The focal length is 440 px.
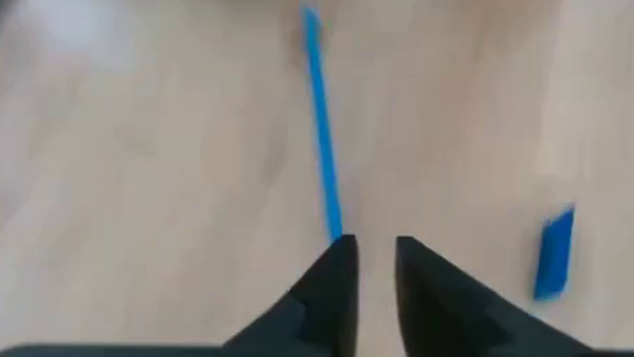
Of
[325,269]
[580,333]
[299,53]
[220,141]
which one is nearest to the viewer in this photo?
[325,269]

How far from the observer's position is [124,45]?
30.5 cm

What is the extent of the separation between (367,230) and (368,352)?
2.52 inches

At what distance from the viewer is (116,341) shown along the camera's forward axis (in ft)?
0.747

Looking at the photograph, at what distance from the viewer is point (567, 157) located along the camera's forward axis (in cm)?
26.0

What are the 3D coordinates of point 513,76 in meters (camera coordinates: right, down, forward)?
(0.128, -0.066, 0.284)

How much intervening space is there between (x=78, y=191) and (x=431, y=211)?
0.207 m

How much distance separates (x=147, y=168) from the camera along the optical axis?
26.7cm

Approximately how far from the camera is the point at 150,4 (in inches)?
12.56

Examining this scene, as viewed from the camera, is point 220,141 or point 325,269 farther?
point 220,141

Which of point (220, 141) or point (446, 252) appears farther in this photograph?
point (220, 141)

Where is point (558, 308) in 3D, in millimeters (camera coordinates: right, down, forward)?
(127, 68, 225)

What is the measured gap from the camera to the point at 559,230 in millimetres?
231

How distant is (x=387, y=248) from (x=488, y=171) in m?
0.078

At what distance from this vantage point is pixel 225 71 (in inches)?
11.56

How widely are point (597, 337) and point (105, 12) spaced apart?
369 millimetres

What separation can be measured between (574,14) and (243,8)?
0.233m

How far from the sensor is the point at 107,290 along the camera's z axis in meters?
0.238

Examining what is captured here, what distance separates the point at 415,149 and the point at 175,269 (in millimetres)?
154

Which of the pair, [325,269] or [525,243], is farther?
[525,243]

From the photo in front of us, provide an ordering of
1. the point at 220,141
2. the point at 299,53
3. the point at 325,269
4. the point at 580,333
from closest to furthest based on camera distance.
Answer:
1. the point at 325,269
2. the point at 580,333
3. the point at 220,141
4. the point at 299,53

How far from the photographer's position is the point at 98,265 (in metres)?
0.244

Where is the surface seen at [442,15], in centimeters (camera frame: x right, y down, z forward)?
(8.8, -11.4, 30.6)
